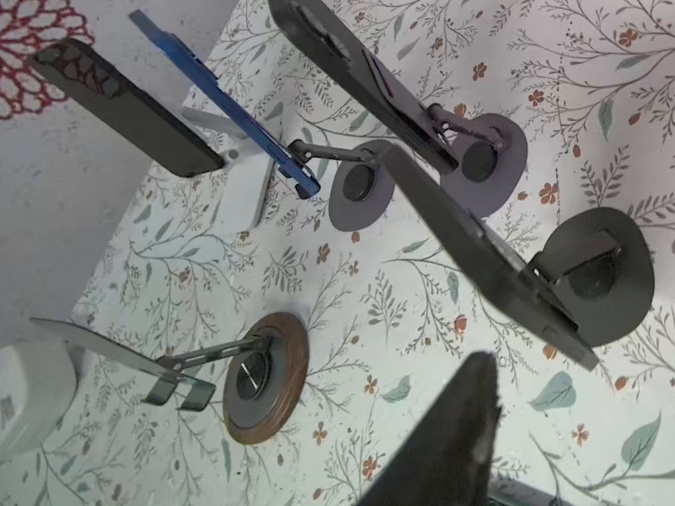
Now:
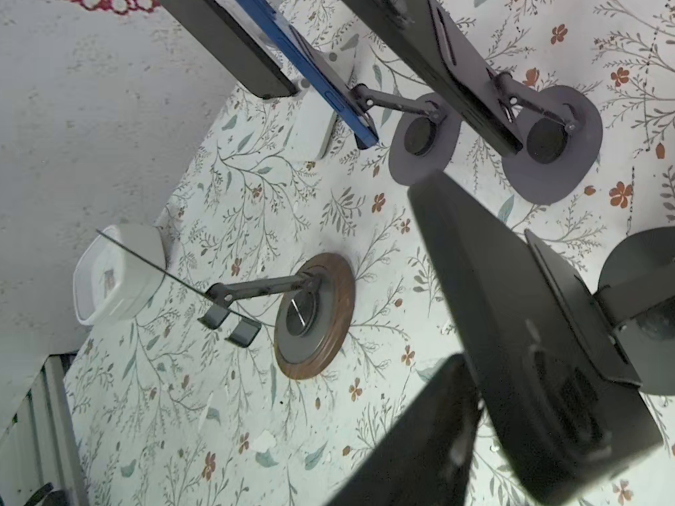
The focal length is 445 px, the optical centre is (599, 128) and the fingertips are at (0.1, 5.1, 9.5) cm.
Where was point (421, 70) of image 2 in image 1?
[367, 102]
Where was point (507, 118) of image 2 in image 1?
[443, 142]
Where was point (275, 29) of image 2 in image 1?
[219, 93]
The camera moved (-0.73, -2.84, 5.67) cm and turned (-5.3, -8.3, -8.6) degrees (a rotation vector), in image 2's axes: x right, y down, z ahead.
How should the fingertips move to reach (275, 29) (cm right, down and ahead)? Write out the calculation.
In image 1: (219, 93)
Lens distortion: small
Corrected for the turn = (219, 93) rotated by (5.3, 8.3, 8.6) degrees = (325, 10)
Parallax in x = 325 − 275 = 50 px
Pixels from centre = 325 − 599 = -274 px
Depth = (focal length × move right − pixels from centre × move ahead) / parallax = (445 × (-0.73) − (-274) × 5.67) / 50 = (-324.85 − (-1553.58)) / 50 = 1228.73 / 50 = 24.6 cm
Right of the camera ≈ -17.9 cm
Down from the camera ≈ -5.1 cm
From the fingertips = (right, down, depth) − fingertips = (-17.9, -5.1, 24.6) − (0.1, 5.1, 9.5) = (-18.0, -10.2, 15.1) cm
Would the fingertips close on that exact spot? no
